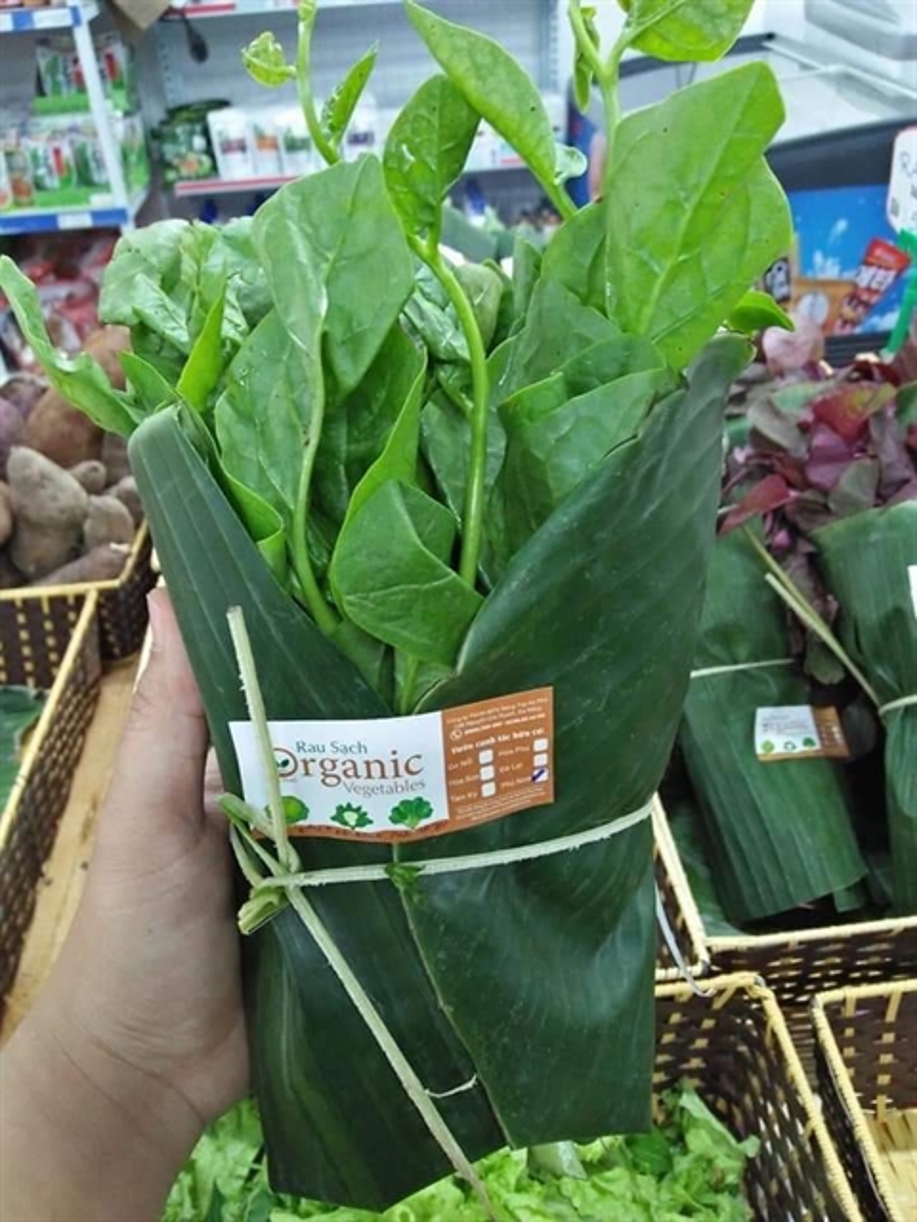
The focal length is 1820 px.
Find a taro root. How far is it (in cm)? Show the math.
Position in the image: (88, 568)
Edge pixels: (33, 585), (127, 554)
Apparent size = sqrt((127 - 33)^2 + (585 - 554)^2) = 99 px
Real size: about 8.5 cm
Depth = focal length * real size / apparent size = 1820 * 8.5 / 99 = 156.3 cm
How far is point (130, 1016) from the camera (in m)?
0.988
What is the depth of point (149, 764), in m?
0.960
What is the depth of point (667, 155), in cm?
78.8
